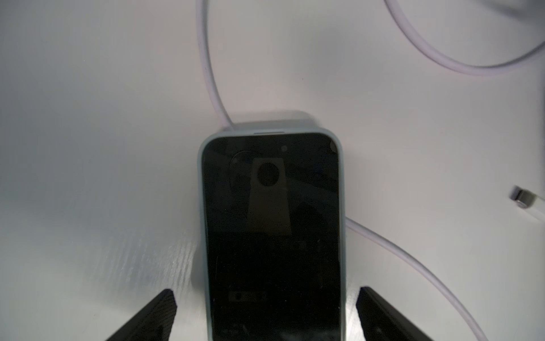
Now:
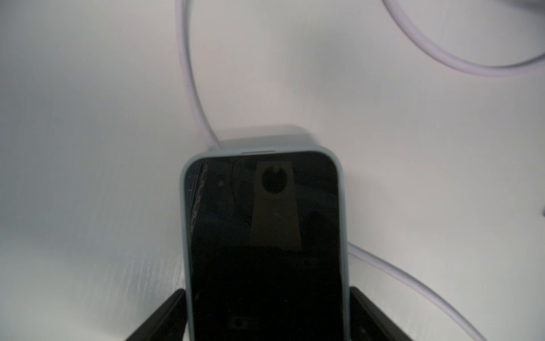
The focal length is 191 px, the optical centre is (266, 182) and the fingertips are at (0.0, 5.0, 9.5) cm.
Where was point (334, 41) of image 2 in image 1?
[338, 37]
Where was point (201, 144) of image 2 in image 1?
[216, 126]
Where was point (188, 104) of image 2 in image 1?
[204, 86]
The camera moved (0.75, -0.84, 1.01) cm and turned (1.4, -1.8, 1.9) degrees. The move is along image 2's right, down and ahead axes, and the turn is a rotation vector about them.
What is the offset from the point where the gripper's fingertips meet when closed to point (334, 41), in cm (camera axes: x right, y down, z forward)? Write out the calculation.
In image 1: (338, 37)
Lens distortion: small
With the camera's turn undone = (338, 37) rotated by (-1.4, 1.8, -1.9) degrees = (339, 40)
Shift in x = 339 - 334 = 5 px, too small to triangulate
Depth ≈ 9.7 cm
Right of the camera ≈ 3.5 cm
Down from the camera ≈ -6.7 cm
Offset = (right, down, depth) - fingertips = (3.5, -6.7, 9.7) - (0.0, 5.0, 9.5) = (3.5, -11.7, 0.2) cm
Between the fingers? no
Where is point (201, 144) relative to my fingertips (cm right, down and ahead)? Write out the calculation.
In image 1: (216, 126)
Lens distortion: small
With the camera's turn undone = (216, 126) rotated by (-1.4, 1.8, -1.9) degrees = (221, 133)
Shift in x = 221 - 201 = 20 px
Pixels from centre = 221 - 266 = -45 px
Depth = (focal length · move right - pixels from centre · move ahead) / shift = (191 · 0.75 - (-45) · 1.01) / 20 = (143.25 - (-45.45)) / 20 = 188.7 / 20 = 9.4 cm
Right of the camera ≈ -3.2 cm
Down from the camera ≈ -1.7 cm
Offset = (right, down, depth) - fingertips = (-3.2, -1.7, 9.4) - (0.0, 5.0, 9.5) = (-3.2, -6.7, -0.1) cm
Between the fingers? no
